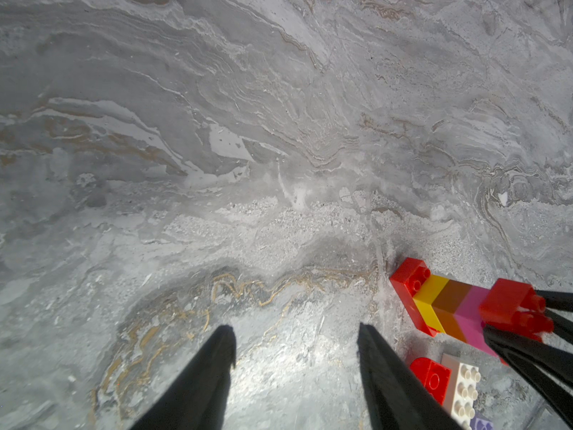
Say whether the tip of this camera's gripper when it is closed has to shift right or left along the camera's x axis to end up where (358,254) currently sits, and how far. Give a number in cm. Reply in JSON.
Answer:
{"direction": "right", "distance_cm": 6.2}

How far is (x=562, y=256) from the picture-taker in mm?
358

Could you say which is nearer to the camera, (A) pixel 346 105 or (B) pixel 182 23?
(B) pixel 182 23

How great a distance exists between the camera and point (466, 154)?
278 mm

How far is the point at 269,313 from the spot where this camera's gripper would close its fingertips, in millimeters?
97

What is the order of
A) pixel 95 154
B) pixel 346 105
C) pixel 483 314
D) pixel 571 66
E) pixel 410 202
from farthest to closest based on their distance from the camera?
pixel 571 66, pixel 410 202, pixel 346 105, pixel 483 314, pixel 95 154

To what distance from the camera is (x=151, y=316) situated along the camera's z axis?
162 millimetres

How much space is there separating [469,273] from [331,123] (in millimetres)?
235

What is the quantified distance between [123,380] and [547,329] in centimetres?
27.5

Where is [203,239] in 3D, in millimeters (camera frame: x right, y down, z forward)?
(-58, 16, 173)

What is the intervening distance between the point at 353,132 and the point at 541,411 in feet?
1.472

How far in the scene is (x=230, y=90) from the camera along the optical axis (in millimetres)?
179

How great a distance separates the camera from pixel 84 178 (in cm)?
14.8

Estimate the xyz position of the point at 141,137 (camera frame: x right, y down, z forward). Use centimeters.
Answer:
(-9.4, -4.8, 15.9)

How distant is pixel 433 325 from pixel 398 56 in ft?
0.821

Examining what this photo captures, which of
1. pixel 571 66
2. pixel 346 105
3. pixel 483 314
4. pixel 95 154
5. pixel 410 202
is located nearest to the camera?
pixel 95 154

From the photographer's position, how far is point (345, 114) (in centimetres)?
21.5

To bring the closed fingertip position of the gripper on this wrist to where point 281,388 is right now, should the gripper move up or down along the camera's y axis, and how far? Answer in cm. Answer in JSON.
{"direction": "down", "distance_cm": 8.0}

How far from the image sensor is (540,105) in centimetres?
34.2

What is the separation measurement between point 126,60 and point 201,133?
0.059 metres

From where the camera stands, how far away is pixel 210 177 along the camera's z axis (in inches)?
6.85

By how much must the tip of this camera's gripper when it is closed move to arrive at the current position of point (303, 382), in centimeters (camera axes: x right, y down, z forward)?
(1.0, 8.1, 10.3)

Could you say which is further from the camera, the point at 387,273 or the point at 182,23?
the point at 387,273

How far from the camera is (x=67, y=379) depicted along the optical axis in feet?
0.482

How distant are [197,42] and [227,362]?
18.9 centimetres

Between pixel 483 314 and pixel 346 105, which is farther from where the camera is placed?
pixel 346 105

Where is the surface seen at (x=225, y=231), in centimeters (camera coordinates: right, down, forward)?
(-4.4, 1.1, 17.8)
